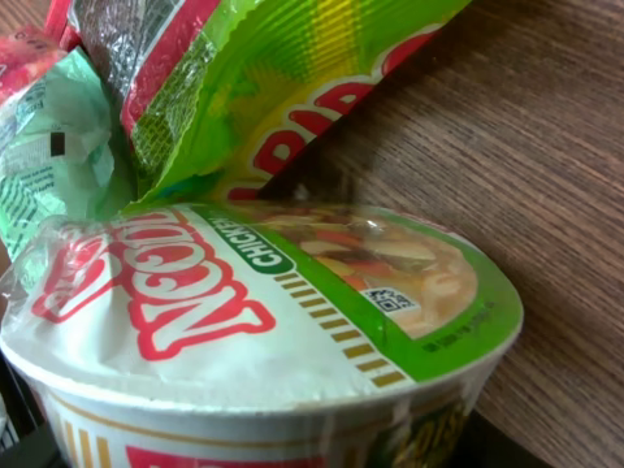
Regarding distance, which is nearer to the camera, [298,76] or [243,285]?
[243,285]

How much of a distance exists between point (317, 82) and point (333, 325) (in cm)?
6.6

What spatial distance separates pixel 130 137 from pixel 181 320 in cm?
10.7

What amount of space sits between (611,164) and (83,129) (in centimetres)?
16.1

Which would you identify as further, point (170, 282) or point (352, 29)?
point (352, 29)

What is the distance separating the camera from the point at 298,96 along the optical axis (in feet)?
0.353

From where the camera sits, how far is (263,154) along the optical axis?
122mm

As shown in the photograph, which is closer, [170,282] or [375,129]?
[170,282]

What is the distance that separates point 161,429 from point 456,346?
0.138 feet

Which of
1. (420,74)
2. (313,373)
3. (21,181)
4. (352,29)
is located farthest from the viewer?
(21,181)

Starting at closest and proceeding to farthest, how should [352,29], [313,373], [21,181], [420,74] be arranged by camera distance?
[313,373]
[352,29]
[420,74]
[21,181]

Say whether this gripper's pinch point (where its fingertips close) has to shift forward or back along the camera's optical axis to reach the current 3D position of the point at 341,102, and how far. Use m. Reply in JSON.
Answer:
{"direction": "forward", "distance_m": 0.018}

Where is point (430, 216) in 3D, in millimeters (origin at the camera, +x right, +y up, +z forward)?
(32, 5, 116)

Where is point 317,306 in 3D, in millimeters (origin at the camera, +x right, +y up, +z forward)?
(1, -12, 68)

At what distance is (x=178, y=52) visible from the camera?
0.398 feet

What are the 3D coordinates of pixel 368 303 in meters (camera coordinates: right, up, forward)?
(0.009, -0.011, 0.070)

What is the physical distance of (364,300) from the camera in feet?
0.231

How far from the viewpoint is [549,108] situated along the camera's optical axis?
0.100 meters

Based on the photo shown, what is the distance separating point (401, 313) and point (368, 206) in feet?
0.199

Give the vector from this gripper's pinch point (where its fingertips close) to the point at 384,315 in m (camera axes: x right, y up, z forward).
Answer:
(0.021, 0.022, -0.027)

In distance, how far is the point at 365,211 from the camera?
0.399 feet

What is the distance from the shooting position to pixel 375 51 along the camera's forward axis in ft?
0.327

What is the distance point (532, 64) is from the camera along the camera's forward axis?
101mm

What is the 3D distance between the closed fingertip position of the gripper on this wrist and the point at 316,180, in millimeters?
67

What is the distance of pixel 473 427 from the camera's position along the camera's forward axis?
2.71 inches

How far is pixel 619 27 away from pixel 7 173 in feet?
0.622

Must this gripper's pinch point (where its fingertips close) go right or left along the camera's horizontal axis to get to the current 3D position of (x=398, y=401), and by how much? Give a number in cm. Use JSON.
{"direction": "right", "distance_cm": 2.0}
